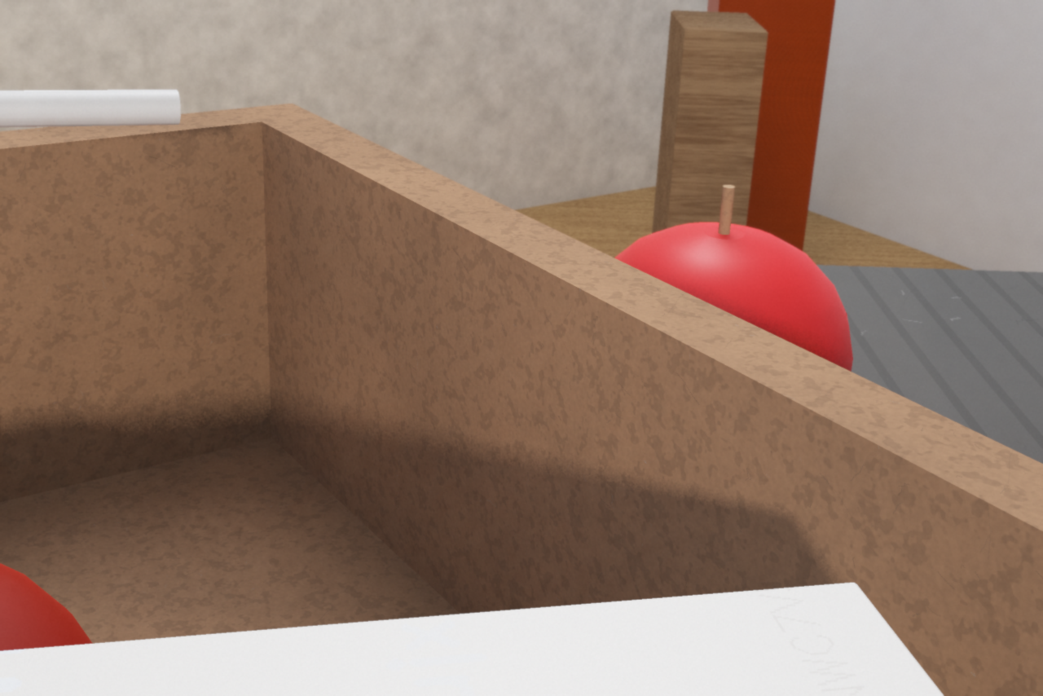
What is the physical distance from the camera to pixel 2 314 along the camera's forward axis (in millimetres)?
260

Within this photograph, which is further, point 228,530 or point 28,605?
point 228,530

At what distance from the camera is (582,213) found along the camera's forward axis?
11.900ft

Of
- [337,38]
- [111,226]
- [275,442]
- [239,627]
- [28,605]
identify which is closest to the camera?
[28,605]

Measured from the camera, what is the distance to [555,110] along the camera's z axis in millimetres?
3600

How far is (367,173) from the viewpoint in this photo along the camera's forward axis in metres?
0.245

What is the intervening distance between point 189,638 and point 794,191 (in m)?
2.867

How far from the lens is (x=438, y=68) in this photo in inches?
131.60

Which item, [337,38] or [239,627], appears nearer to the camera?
[239,627]

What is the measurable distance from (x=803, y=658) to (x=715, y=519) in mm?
58

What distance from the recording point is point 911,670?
12.0 cm

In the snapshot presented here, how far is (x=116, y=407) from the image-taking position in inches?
11.05

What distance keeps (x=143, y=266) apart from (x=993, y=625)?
187 mm

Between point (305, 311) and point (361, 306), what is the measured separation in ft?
0.086

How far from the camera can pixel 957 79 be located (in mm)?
3276

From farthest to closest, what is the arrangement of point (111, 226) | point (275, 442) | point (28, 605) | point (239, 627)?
point (275, 442) > point (111, 226) > point (239, 627) > point (28, 605)

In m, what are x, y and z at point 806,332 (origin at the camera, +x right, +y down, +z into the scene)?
(0.057, -0.003, 0.272)

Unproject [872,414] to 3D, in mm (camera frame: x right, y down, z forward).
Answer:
(41, 8, 160)

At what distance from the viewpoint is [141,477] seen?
0.936 ft

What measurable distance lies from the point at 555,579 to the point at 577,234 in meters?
3.267

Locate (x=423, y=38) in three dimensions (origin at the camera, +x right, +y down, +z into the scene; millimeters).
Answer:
(-238, -749, 3288)

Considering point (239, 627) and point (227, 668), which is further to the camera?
point (239, 627)

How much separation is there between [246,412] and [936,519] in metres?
0.185
